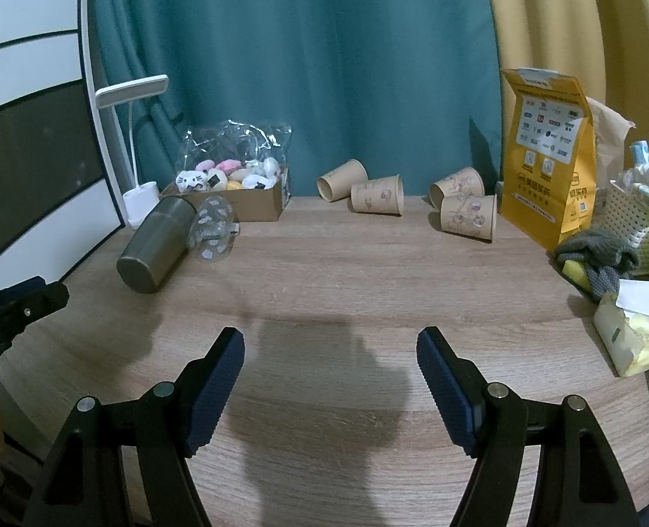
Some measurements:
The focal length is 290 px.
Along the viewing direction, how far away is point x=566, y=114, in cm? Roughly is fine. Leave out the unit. 26
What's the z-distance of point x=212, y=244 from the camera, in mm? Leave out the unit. 436
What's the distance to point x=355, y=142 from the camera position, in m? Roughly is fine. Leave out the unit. 0.54
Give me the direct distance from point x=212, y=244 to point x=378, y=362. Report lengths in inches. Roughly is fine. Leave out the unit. 12
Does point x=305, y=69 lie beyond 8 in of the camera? yes
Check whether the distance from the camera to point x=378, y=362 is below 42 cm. yes
